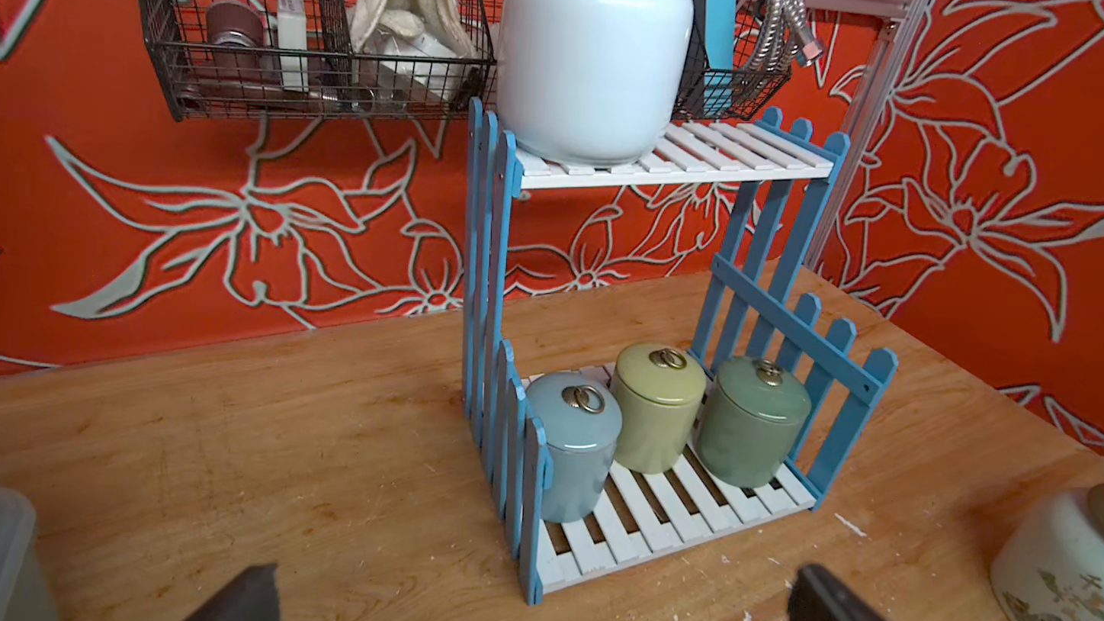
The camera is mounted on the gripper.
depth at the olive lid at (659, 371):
0.445 metres
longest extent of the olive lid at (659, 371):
0.077 metres
